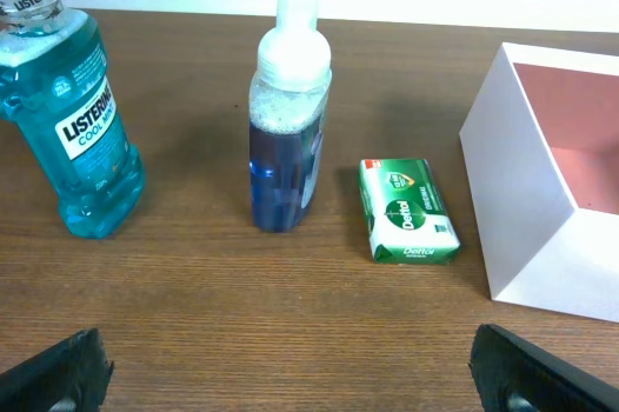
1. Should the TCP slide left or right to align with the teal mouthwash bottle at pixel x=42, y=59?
left
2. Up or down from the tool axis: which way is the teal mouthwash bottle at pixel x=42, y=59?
up
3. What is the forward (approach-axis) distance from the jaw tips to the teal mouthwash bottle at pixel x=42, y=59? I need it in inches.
approx. 5 inches
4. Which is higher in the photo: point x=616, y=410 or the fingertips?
the fingertips
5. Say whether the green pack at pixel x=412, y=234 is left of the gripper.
no
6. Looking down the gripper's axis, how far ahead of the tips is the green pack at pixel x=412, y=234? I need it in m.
approx. 0.15 metres
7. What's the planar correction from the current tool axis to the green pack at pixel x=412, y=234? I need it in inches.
right 3 inches, then down 2 inches
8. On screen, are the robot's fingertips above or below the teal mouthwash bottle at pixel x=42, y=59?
below
